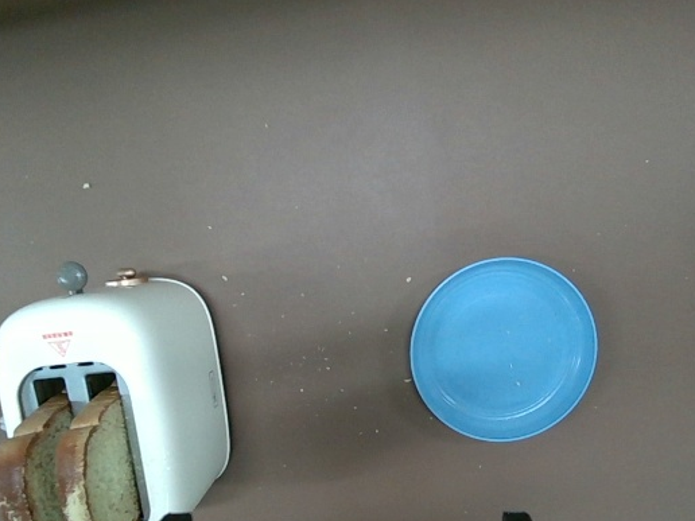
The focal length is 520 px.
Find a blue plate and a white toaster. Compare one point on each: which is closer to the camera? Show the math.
Blue plate: pixel (505, 349), depth: about 56.7 cm
White toaster: pixel (136, 388), depth: about 41.0 cm
Compare the depths: 41.0 < 56.7
Closer: white toaster
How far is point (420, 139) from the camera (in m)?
0.535
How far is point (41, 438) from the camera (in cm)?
37.6
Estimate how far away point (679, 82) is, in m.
0.529
